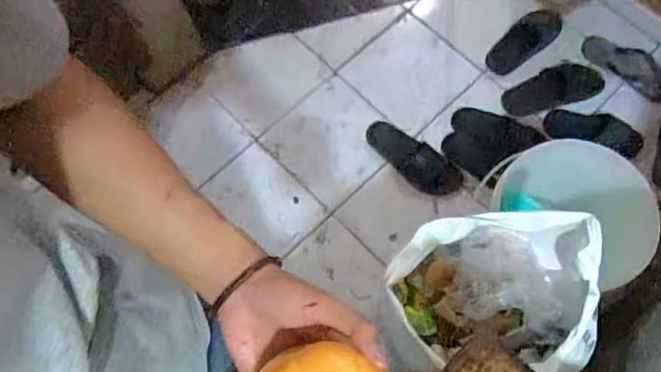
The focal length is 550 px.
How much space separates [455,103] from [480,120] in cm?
8.9

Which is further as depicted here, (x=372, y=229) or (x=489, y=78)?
(x=489, y=78)

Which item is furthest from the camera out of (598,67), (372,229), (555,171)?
(598,67)

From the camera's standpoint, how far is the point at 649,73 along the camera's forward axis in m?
1.559

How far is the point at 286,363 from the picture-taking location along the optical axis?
0.350 m

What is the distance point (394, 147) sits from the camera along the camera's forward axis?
1520 millimetres

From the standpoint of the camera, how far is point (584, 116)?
62.87 inches

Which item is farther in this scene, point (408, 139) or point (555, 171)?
point (408, 139)

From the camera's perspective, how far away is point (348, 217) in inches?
58.98

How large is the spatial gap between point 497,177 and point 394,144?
11.81 inches

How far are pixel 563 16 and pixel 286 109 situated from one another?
40.75 inches

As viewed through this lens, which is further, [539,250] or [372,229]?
[372,229]

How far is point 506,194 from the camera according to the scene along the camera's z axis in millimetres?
1374

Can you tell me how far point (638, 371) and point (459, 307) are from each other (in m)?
0.331

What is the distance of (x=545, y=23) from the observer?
1.693 m

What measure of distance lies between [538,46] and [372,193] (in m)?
0.728

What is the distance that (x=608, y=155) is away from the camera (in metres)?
1.148

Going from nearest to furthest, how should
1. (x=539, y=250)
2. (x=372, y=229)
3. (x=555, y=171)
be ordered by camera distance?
(x=539, y=250) → (x=555, y=171) → (x=372, y=229)

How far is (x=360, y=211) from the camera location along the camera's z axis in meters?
1.506

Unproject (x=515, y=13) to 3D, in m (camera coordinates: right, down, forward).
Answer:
(0.581, -0.537, 1.710)

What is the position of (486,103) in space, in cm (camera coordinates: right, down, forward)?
(46.5, -24.4, 162.4)

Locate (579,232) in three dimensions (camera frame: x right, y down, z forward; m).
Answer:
(0.441, 0.081, 0.951)

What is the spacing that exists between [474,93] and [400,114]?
0.231m
